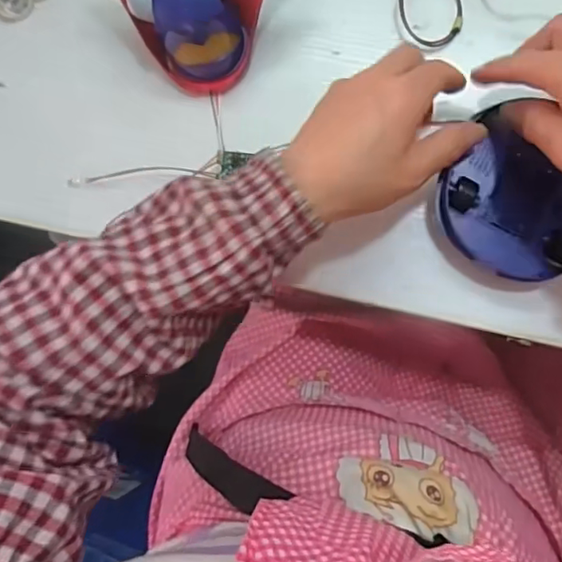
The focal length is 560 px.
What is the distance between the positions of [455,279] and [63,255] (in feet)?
0.797

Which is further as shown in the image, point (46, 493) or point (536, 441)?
point (536, 441)

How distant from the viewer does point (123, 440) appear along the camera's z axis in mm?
958

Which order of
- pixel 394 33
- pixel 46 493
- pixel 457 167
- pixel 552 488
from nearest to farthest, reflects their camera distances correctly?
pixel 46 493 < pixel 457 167 < pixel 394 33 < pixel 552 488

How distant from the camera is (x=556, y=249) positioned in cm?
33.6

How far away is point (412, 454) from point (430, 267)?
13.3cm

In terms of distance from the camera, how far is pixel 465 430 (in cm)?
48.9

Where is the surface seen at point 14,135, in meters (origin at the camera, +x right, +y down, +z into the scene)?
(-0.194, -0.108, 0.434)

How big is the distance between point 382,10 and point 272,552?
1.107 feet

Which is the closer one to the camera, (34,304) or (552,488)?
(34,304)

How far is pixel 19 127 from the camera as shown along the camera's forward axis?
433 mm

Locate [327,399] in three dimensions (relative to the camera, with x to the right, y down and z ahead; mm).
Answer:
(41, 100, 485)

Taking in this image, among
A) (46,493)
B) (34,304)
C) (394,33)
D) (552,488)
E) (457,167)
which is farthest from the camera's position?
(552,488)

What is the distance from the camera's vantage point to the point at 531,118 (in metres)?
0.287

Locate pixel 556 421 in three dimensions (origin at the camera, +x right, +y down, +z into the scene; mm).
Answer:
(259, 132, 514)

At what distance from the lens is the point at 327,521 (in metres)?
0.294

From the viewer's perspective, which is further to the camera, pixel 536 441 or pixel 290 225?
pixel 536 441

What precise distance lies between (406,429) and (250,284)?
8.71 inches

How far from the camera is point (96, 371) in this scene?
0.289 m

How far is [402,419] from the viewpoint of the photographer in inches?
18.23

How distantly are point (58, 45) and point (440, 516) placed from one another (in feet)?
1.374

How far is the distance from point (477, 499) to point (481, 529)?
0.018m

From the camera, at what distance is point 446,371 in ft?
1.831
